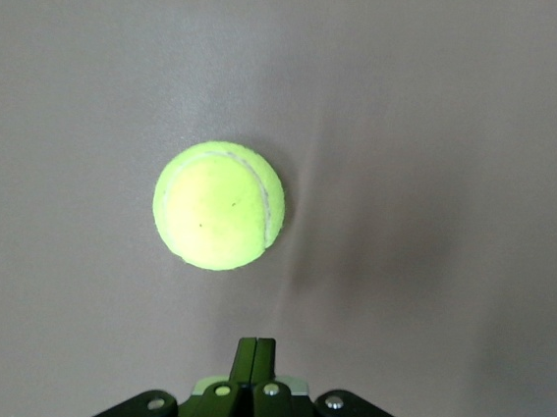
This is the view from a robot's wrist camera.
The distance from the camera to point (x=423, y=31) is 0.216 metres.
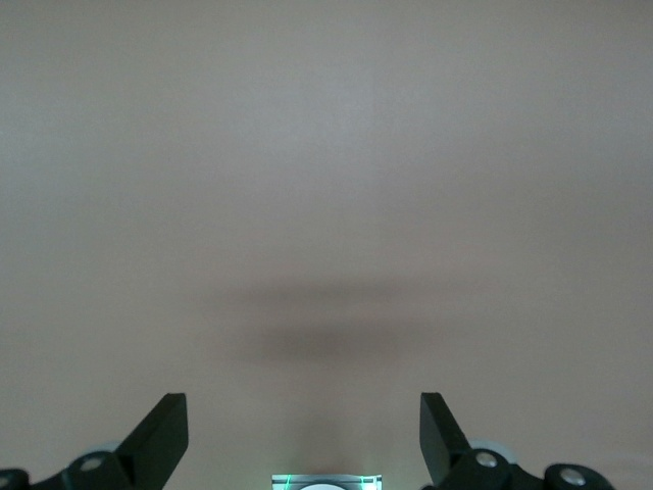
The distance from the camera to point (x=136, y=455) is 0.114 metres.
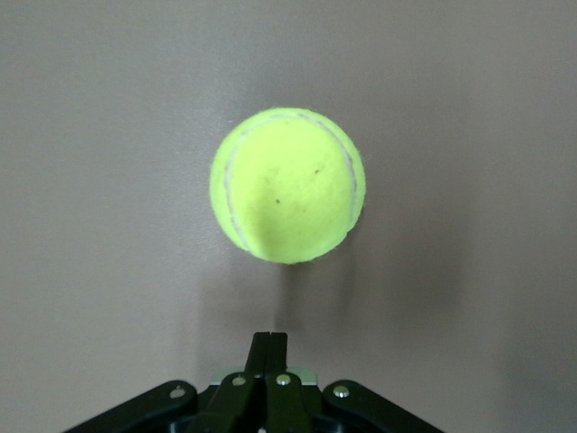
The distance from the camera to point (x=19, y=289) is 0.181 metres.
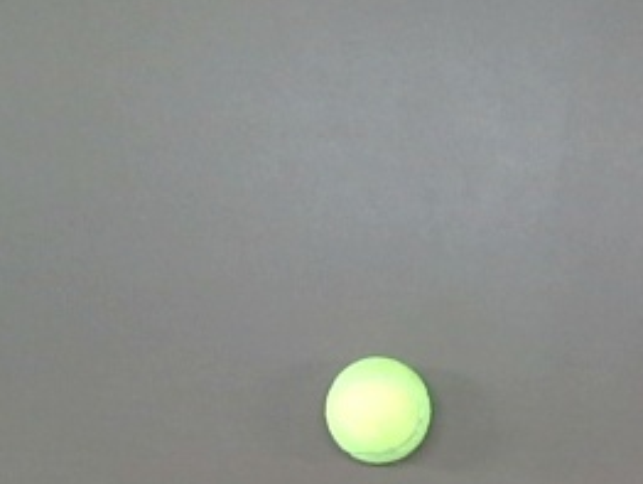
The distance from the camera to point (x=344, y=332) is 0.626 metres.
